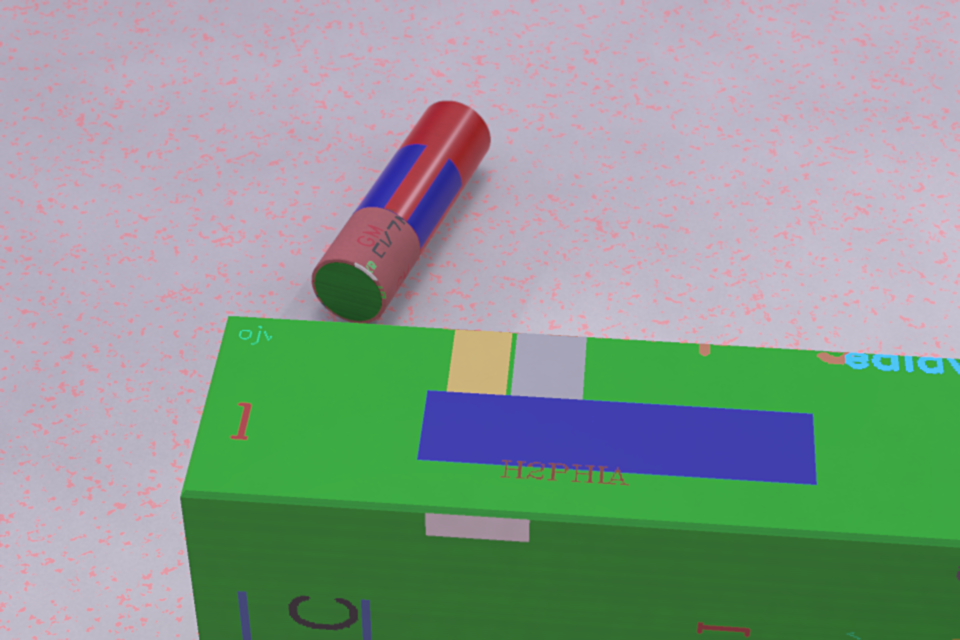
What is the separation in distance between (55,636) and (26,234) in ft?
0.409

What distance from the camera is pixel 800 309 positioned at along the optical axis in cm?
46.6

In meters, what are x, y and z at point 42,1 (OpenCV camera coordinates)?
(-0.120, -0.087, 0.560)

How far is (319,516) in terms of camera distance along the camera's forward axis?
1.001ft

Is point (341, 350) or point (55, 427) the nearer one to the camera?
point (341, 350)

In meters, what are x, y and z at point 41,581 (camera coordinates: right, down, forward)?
(-0.087, 0.052, 0.404)

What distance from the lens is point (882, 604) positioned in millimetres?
308

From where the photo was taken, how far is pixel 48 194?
49.7 cm

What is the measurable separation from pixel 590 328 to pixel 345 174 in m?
0.081

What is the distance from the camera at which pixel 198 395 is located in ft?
1.457

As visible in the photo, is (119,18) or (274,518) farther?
(119,18)

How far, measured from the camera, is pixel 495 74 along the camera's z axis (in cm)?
53.5

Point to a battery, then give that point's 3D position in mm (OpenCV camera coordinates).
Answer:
[401, 212], at (-18, -24, 464)

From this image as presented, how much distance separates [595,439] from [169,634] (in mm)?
120

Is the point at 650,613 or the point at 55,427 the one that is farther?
the point at 55,427

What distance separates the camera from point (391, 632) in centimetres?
32.2

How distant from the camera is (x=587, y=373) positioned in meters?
0.324

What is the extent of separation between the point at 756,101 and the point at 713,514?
243mm
